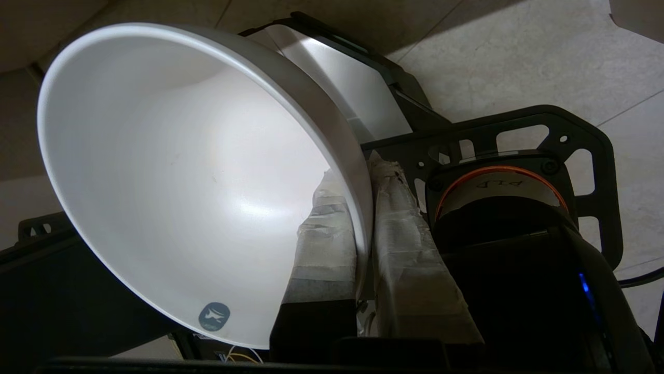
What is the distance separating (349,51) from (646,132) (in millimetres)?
558

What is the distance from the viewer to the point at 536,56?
0.571 meters

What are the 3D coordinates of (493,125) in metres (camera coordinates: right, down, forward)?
(0.121, -0.047, 0.253)

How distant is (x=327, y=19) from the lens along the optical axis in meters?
0.641

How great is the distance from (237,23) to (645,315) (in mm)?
1160

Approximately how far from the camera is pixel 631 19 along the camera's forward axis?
16.96 inches

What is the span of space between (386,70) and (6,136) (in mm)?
1010

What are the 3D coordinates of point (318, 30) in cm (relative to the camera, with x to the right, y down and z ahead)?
(-2.2, -21.4, 45.0)

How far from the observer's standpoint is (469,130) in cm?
25.8

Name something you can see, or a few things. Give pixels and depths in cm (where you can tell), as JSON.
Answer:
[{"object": "dish", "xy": [171, 171]}, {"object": "tiled floor", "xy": [519, 57], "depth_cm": 58.0}, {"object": "small round sticker", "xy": [214, 316]}]

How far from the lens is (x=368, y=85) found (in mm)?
458

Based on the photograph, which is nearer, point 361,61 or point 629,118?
point 361,61

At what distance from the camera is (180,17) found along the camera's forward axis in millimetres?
733

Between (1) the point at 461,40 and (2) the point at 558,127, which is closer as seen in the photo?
(2) the point at 558,127

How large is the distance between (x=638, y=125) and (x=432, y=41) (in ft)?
1.286

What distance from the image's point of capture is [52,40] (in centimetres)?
73.2

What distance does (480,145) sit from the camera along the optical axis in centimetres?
26.3

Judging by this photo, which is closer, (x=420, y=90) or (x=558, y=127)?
(x=558, y=127)
